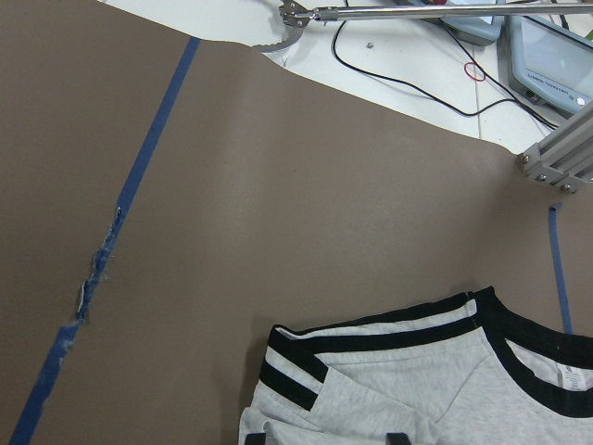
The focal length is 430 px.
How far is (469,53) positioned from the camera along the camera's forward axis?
0.739 m

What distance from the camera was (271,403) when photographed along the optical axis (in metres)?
0.277

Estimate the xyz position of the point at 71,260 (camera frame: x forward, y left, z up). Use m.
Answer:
(0.288, 0.151, -0.023)

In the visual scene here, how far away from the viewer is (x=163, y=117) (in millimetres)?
361

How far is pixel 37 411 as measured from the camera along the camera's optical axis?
0.244 m

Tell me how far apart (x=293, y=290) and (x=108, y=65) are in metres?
0.248

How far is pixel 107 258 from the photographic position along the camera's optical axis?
0.295 metres

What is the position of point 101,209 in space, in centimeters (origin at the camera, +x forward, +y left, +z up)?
(31.0, 14.1, 1.1)

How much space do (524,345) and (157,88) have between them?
38.4 cm

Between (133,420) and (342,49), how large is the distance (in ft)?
1.855

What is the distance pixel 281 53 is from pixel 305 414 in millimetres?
483

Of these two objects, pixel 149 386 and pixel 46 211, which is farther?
pixel 46 211

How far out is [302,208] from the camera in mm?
363

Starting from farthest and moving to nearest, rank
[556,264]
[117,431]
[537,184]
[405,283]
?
[537,184], [556,264], [405,283], [117,431]

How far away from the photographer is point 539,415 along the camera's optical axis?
1.116ft

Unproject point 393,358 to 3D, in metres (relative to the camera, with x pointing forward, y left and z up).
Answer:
(0.324, -0.072, -0.100)

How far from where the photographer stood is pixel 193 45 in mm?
408

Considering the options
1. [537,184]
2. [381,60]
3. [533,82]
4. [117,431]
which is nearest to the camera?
[117,431]

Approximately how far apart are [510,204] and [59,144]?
1.363 ft

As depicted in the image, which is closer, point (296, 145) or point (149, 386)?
point (149, 386)

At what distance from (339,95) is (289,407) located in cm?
30.0

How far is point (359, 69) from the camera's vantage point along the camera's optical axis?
0.635 metres

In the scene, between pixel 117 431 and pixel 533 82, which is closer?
pixel 117 431
